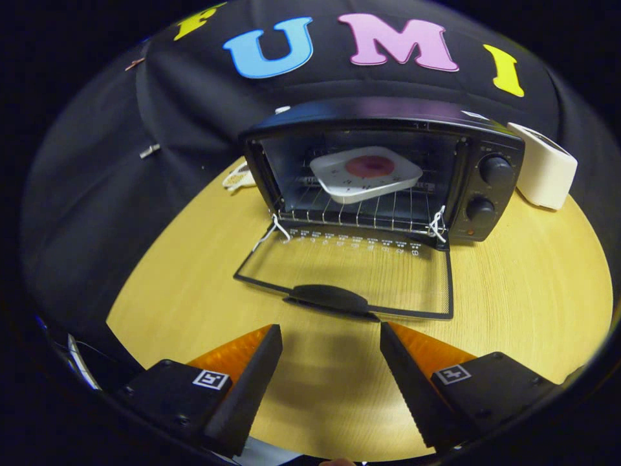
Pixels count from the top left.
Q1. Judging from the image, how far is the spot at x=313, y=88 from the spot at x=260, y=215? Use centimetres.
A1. 53.8 centimeters

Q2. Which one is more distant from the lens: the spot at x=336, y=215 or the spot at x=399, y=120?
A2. the spot at x=336, y=215

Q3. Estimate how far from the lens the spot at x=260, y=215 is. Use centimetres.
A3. 42.0 centimeters

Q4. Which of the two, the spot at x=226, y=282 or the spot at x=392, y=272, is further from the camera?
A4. the spot at x=226, y=282

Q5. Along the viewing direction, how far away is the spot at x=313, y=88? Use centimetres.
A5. 54.7 centimeters

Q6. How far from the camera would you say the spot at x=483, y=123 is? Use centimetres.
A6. 13.7 centimeters

